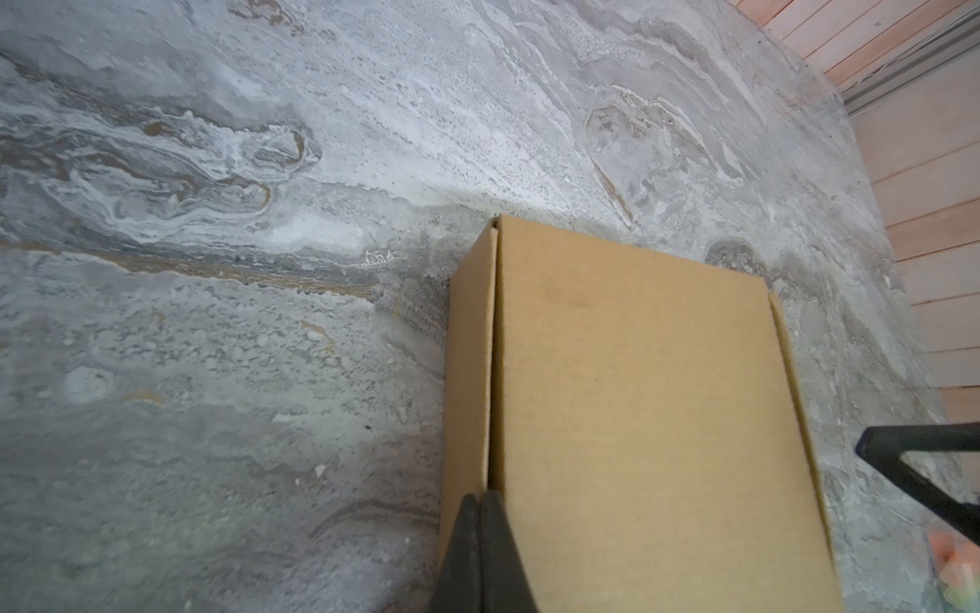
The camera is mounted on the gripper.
the box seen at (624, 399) L-R distance from jaws (m; count left as positive): -0.048
fingertip plane to the box (m): 0.029
vertical error from the gripper's centerline to the box, wrist view (m; count up as positive): +0.011
